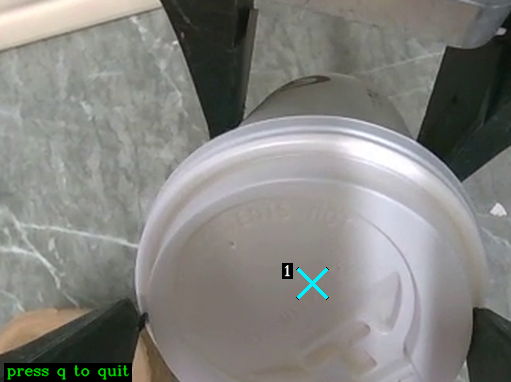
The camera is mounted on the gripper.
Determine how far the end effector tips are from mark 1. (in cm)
1.3 centimeters.

